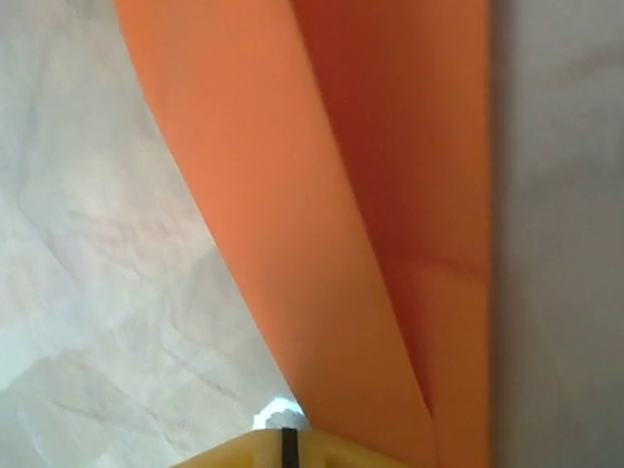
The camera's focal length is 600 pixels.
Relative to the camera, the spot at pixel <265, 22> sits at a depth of 68 mm.
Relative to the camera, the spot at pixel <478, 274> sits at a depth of 63 mm.
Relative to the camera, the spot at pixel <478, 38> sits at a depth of 54 mm.
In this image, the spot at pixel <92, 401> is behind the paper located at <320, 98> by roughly 78 mm.
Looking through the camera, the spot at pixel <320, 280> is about 76 mm away.
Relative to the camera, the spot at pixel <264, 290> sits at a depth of 85 mm.
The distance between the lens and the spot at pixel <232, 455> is 79 mm.
